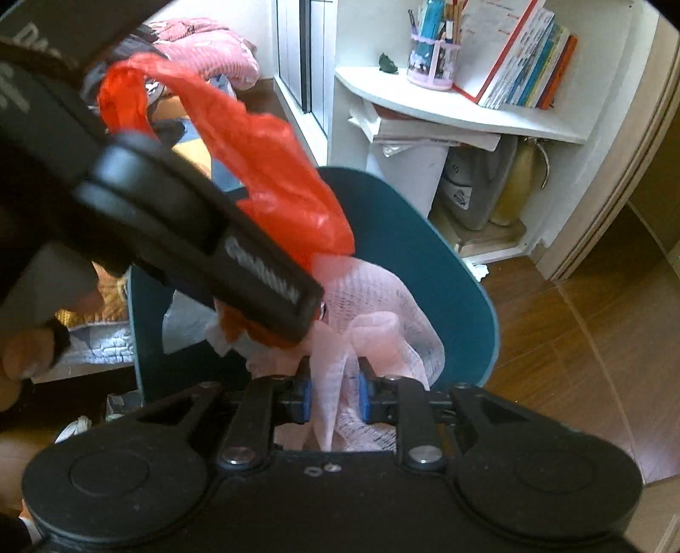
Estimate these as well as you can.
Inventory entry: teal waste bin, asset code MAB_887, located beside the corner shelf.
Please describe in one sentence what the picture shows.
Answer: A gripper holds a thin, pale pink mesh-like cloth over a dark teal bin, with a red plastic bag close by and shelves of books and a wooden floor in the background.
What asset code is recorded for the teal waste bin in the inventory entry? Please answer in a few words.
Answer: Asset code MAB_887
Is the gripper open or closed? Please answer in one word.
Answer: Closed
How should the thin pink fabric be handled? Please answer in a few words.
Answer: Gently, to avoid snagging or tearing it.
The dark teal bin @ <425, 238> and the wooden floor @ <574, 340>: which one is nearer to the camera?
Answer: the dark teal bin
